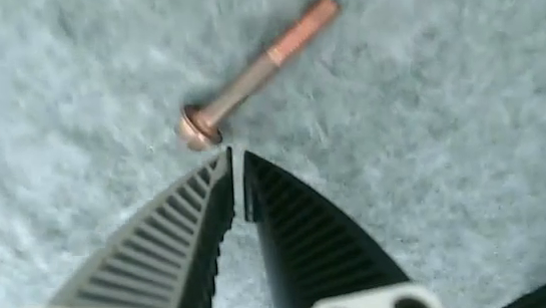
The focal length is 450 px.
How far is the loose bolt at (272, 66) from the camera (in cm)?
16.8
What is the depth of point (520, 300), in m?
0.226
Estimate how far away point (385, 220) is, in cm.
20.4
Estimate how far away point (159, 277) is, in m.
0.086
